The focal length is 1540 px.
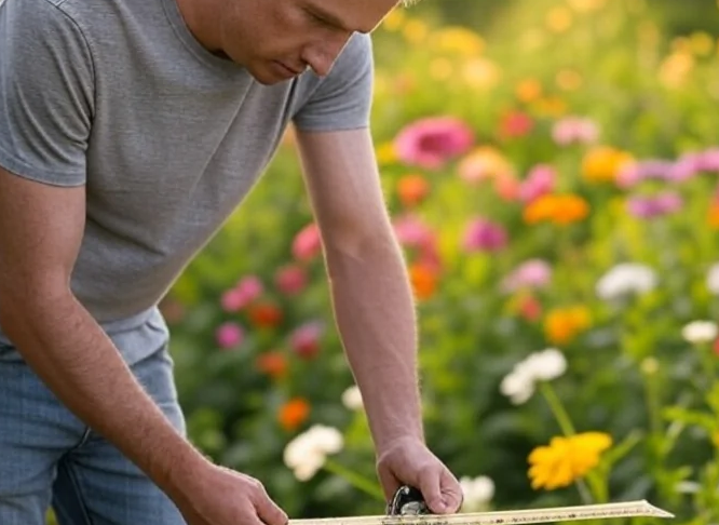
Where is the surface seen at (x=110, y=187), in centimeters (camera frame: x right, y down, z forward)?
(-33, -10, 204)

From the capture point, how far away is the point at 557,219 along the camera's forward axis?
170 inches

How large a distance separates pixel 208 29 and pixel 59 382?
49 cm

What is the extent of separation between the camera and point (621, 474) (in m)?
3.58

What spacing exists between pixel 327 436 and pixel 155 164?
119cm

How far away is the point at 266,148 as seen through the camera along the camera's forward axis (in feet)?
7.24

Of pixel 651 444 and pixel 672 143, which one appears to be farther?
pixel 672 143

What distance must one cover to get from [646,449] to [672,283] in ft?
2.31

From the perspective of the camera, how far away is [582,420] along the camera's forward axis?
152 inches

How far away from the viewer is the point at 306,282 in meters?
4.86

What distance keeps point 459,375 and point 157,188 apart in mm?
2080

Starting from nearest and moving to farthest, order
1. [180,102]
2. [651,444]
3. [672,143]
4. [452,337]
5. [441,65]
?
[180,102] < [651,444] < [452,337] < [672,143] < [441,65]

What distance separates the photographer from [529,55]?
653cm

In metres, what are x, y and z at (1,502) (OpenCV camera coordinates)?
(-0.50, 0.34, 2.17)

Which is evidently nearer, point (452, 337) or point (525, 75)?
point (452, 337)

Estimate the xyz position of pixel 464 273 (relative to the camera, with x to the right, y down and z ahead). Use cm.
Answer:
(31, 3, 447)

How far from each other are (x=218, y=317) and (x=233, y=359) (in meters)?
0.30

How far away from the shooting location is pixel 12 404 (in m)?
2.18

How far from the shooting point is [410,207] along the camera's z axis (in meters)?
5.09

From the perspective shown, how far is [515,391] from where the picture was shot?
323 cm

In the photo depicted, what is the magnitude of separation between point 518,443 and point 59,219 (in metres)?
2.32

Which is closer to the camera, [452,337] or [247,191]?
[247,191]

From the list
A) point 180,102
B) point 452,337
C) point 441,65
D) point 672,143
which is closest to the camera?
point 180,102
